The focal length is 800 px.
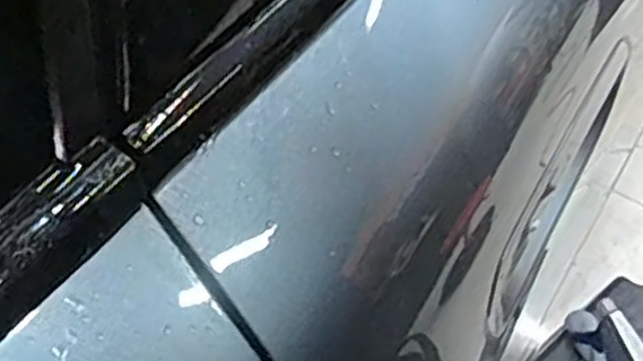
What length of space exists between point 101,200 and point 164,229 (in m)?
0.026

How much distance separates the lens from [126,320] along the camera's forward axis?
0.278 meters

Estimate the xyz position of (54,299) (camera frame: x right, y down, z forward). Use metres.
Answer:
(-0.091, 0.041, 0.270)

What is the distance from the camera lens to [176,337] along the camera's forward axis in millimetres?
285

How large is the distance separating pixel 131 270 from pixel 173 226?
2.3 centimetres

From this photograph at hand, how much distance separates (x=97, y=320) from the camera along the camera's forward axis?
0.898 feet

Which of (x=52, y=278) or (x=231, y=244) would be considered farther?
(x=231, y=244)

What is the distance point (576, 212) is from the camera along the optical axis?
1.692 metres

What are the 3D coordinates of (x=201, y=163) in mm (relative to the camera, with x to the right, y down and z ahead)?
(-46, -6, 310)

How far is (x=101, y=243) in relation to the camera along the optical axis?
285 millimetres

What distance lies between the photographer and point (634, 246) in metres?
1.686

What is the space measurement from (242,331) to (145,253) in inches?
1.82

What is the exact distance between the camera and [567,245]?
5.431 ft

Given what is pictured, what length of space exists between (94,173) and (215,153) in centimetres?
4.9

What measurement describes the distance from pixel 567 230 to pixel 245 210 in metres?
1.458

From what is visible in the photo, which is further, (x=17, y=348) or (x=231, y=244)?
(x=231, y=244)

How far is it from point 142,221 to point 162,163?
0.024 meters

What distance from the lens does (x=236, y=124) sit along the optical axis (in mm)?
320

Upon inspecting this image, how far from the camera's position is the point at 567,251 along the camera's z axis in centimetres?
164.8

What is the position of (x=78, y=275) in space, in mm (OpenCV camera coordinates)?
(-85, 33, 277)
